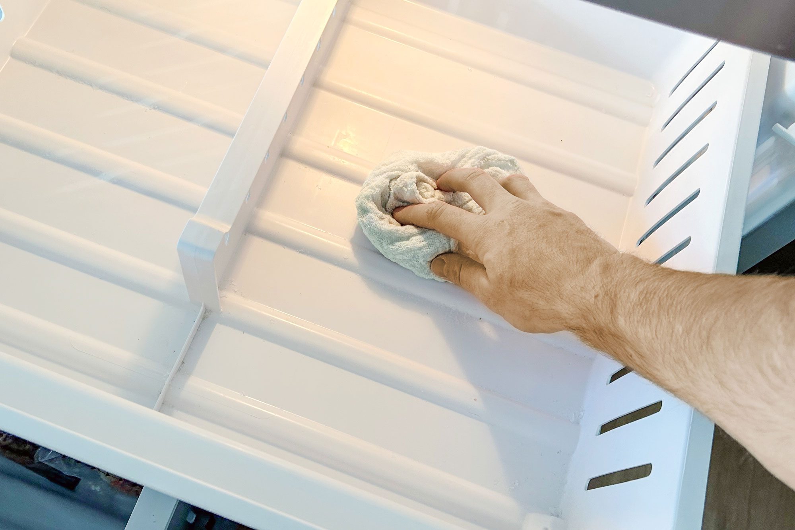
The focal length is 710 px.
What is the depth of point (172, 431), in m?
0.407
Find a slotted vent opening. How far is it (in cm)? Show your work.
Position in the image: (693, 95)
Opposite edges: (660, 130), (725, 61)
Span in the image = sqrt((725 - 660)^2 + (130 - 61)^2) = 95 px
Actual span ≈ 7.8 cm
Depth = focal length * actual span / span in the image = 710 * 7.8 / 95 = 58.3 cm
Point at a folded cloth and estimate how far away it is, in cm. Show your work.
Position in the image: (416, 190)
Opposite edges: (370, 241), (491, 149)
Span in the image = sqrt((491 - 370)^2 + (241 - 149)^2) = 152 px
Actual span ≈ 12.3 cm
Depth = focal length * actual span / span in the image = 710 * 12.3 / 152 = 57.5 cm
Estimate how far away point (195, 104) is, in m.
0.618
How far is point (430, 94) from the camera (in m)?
0.664
